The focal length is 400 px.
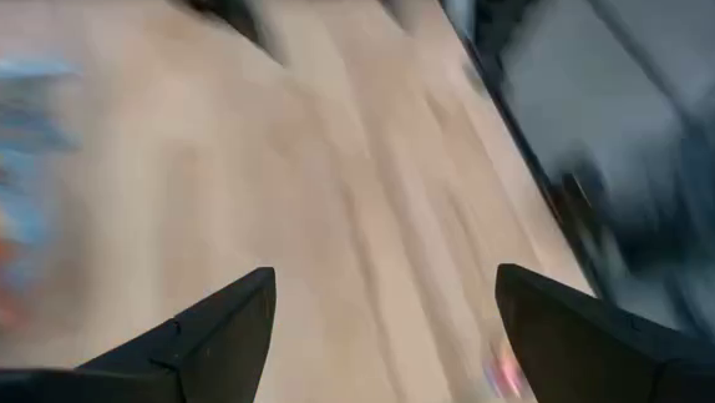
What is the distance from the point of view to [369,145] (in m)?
0.478

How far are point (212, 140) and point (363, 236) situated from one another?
19.8cm

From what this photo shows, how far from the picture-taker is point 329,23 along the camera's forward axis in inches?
22.93

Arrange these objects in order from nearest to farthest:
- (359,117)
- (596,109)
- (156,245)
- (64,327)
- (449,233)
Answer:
(64,327) < (156,245) < (449,233) < (359,117) < (596,109)

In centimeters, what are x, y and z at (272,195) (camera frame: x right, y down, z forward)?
(-9.0, -0.6, 42.1)

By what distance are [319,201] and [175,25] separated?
0.323 meters

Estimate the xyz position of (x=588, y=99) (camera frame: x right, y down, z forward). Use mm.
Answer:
(320, -141, 566)

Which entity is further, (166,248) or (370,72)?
(370,72)

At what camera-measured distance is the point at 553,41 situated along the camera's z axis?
0.623m

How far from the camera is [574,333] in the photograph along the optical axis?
2.94 inches

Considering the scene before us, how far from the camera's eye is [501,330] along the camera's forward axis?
1.276 feet

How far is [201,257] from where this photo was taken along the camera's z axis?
0.373 m

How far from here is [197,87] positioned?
1.567 ft

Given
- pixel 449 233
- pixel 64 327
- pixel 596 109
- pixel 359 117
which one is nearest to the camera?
pixel 64 327

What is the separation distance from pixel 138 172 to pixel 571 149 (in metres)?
0.510

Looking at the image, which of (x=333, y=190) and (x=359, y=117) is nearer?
(x=333, y=190)

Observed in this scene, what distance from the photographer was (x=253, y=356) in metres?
0.088

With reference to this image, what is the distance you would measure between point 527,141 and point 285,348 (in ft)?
1.278

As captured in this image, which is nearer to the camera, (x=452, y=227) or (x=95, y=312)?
(x=95, y=312)

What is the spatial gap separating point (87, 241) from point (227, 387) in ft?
1.195

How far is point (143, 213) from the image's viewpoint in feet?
1.262

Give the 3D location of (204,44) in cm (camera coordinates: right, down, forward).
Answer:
(-19.8, -20.4, 51.8)

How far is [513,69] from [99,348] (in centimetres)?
59.7
